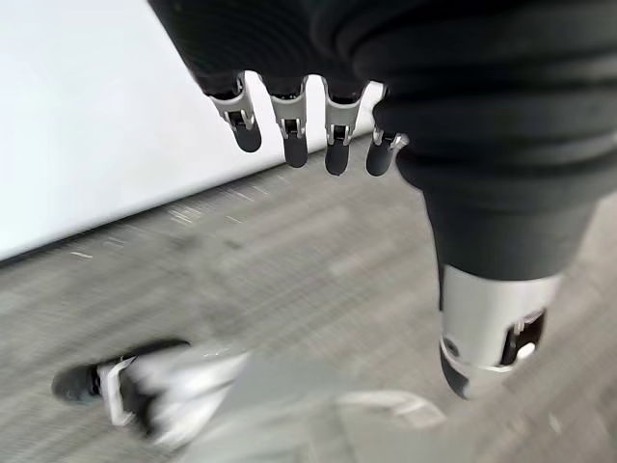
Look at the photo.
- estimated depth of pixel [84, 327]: 0.517 meters
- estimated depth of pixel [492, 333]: 0.066 meters
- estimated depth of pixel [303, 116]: 0.160 meters
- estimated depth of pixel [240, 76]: 0.106 meters
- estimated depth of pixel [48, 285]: 0.517 meters
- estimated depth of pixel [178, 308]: 0.560 meters
